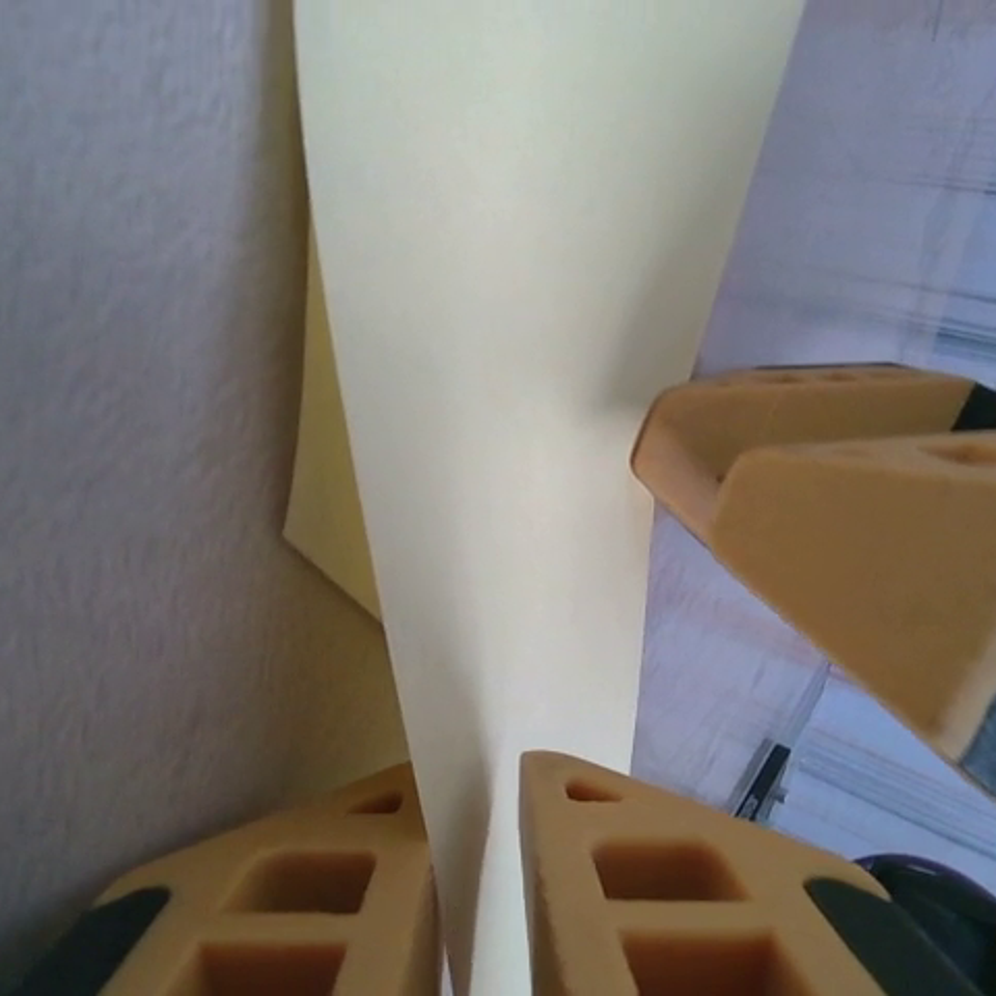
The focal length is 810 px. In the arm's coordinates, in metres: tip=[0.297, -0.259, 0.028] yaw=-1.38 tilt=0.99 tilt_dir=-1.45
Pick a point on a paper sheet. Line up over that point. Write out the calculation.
Paper sheet: at (532, 171)
Where the gripper would land: (388, 739)
Gap right in the picture ≈ 0.027 m
Gap up in the picture ≈ 0.063 m
Picture right, in the arm's axes = (cos(yaw), sin(yaw)) = (cos(-1.38), sin(-1.38)) = (0.190, -0.982)
Picture up, in the arm's axes = (-sin(yaw), cos(yaw)) = (0.982, 0.190)
Move = gap right · picture right + gap up · picture up = 0.027 · (0.190, -0.982) + 0.063 · (0.982, 0.190) = (0.067, -0.015) m
New position = tip + move = (0.297, -0.259) + (0.067, -0.015) = (0.364, -0.274) m
Length of the move = √(0.067² + (-0.015)²) = 0.069 m
Already lined up (within 0.02 m)? 0.069 ≥ 0.02, so no
